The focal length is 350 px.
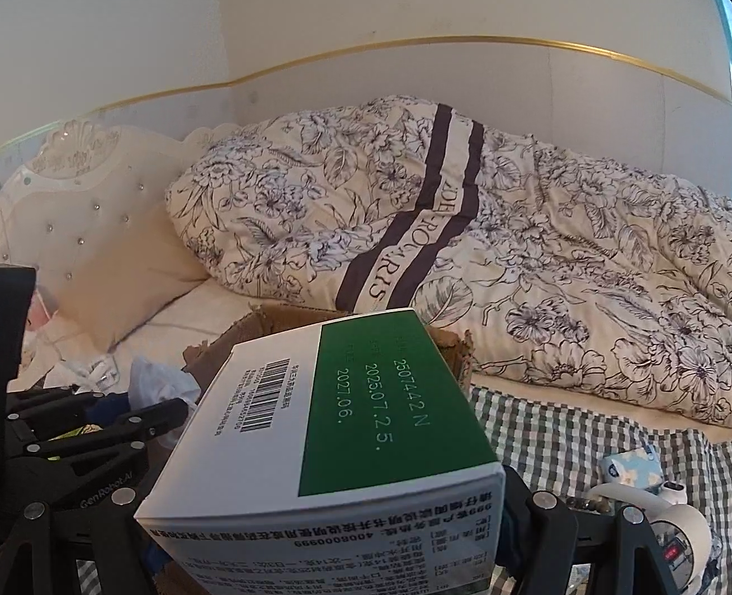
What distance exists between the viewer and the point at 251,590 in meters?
0.062

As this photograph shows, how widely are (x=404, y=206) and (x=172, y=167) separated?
93.0 centimetres

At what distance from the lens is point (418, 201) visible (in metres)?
0.690

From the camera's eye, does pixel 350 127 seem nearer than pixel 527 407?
No

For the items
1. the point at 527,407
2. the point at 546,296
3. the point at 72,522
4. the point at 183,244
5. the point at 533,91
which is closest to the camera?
the point at 72,522

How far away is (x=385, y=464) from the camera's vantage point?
6.2 cm

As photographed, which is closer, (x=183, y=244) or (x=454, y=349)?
(x=454, y=349)

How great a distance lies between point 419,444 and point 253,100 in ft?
5.493

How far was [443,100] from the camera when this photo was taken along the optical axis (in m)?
1.016

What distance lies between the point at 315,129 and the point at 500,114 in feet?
2.012

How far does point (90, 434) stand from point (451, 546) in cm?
15.8

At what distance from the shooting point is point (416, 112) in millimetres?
725

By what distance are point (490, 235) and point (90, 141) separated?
1.249 m

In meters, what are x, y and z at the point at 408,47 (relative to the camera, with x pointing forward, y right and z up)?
(0.968, 0.168, 0.878)

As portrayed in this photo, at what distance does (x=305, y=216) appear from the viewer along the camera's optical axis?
72.6cm

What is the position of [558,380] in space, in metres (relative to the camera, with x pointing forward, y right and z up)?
(0.390, 0.254, -0.100)

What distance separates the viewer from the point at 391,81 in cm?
106.2

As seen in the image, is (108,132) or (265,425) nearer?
(265,425)

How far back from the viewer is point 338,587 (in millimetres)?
61

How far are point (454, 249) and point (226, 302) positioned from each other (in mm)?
462

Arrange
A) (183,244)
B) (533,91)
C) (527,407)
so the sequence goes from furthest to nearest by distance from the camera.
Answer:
(533,91), (183,244), (527,407)

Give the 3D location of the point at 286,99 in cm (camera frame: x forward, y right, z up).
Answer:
(128.0, -31.8, 85.7)

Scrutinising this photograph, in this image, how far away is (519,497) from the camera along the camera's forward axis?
0.239ft
